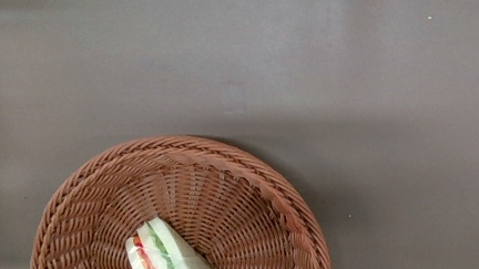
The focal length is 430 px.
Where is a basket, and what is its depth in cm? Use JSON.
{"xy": [230, 204], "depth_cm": 45.6}
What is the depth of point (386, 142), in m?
0.46
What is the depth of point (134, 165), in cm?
42.7
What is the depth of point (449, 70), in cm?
44.7
